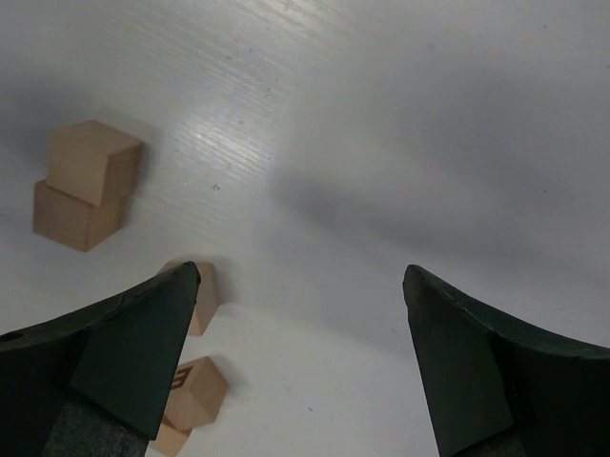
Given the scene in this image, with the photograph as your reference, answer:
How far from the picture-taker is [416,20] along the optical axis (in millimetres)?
158

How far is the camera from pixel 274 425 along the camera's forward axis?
0.274 metres

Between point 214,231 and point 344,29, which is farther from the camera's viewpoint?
point 214,231

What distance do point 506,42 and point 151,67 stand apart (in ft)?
0.533

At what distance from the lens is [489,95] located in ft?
0.547

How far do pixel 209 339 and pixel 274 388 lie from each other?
5.7 centimetres

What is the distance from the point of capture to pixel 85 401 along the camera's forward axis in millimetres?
79

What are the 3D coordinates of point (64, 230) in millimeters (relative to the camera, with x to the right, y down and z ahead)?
(-127, 2, 190)

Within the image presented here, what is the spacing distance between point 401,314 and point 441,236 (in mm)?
54

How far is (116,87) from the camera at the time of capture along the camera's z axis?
0.611 feet

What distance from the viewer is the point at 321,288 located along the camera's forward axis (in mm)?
220

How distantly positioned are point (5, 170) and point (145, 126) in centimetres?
9.6

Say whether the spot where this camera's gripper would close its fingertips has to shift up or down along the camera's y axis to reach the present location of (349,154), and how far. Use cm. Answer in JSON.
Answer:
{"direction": "up", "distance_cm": 5.4}

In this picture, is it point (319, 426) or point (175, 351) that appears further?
point (319, 426)

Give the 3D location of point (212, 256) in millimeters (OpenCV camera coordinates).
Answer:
(-59, 18, 220)

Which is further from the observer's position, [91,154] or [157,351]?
[91,154]

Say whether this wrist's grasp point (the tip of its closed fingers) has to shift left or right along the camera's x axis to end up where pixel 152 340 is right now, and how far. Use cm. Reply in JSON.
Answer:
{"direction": "left", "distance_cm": 4.2}

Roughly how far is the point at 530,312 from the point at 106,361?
211 mm

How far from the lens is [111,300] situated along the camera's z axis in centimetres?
10.4

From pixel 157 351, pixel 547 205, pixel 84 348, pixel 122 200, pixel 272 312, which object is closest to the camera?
pixel 84 348

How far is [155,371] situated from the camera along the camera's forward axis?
113 mm

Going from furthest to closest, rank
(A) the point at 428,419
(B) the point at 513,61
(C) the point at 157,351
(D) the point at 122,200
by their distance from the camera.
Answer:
(A) the point at 428,419 > (D) the point at 122,200 > (B) the point at 513,61 > (C) the point at 157,351

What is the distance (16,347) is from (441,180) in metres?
0.172

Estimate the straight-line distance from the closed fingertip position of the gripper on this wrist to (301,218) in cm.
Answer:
5.8

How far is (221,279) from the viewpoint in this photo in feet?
0.742

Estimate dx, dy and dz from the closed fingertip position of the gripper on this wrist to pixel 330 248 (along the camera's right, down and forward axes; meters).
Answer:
(0.015, -0.006, 0.059)

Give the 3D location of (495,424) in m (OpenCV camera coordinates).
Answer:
(0.037, 0.040, 0.074)
